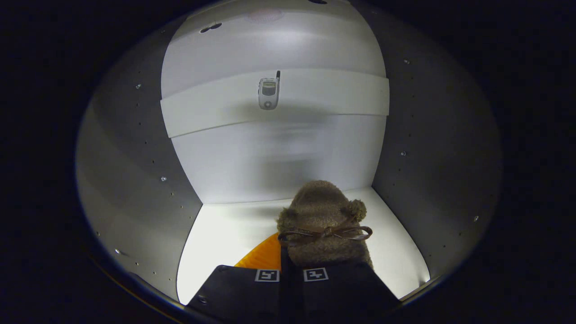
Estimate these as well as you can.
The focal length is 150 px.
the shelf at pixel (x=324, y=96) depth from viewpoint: 0.158 m
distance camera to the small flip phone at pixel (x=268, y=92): 0.149 m
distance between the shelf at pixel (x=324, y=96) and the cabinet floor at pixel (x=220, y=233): 0.257 m
